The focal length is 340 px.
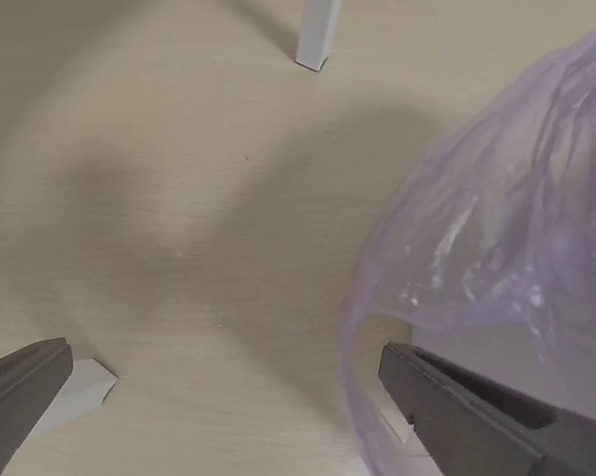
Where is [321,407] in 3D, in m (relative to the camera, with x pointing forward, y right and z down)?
(0.234, 0.019, 0.118)

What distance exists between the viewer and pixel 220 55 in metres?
0.293

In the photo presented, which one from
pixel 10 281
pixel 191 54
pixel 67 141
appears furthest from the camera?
pixel 191 54

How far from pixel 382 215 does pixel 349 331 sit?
0.308 ft

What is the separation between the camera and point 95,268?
0.762 ft

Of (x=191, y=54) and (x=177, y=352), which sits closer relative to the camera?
(x=177, y=352)

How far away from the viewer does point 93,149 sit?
0.832 feet

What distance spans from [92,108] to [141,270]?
0.538ft

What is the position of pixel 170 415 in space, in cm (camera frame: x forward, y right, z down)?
(21.8, -8.2, 12.7)

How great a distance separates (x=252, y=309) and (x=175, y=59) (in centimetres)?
24.1

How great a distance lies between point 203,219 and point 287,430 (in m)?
0.164

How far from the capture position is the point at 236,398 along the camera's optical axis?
8.93 inches

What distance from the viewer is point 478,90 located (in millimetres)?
327

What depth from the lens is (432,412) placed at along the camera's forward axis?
8.4 centimetres

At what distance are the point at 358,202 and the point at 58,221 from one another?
9.63 inches

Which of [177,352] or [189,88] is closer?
[177,352]

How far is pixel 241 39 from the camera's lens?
0.302 m

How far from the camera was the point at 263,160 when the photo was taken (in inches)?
10.68

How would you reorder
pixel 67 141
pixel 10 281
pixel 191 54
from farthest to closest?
1. pixel 191 54
2. pixel 67 141
3. pixel 10 281

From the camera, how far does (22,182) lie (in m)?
0.237

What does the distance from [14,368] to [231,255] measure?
18.9 cm

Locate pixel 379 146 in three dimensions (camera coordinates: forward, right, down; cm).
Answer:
(29.0, 7.2, -7.7)

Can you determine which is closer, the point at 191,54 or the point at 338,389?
the point at 338,389
